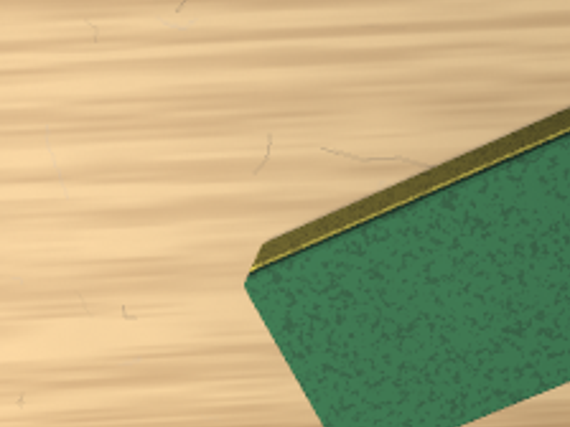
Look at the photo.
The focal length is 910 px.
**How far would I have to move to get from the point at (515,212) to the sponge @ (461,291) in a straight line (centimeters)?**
Measured point to point, the point at (515,212) and the sponge @ (461,291) are 2.5 cm apart.

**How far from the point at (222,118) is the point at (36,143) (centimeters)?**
From the point at (36,143) to the point at (222,118) it is 5.0 cm.

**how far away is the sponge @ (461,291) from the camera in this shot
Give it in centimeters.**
The camera sees the sponge @ (461,291) at a depth of 22.7 cm.

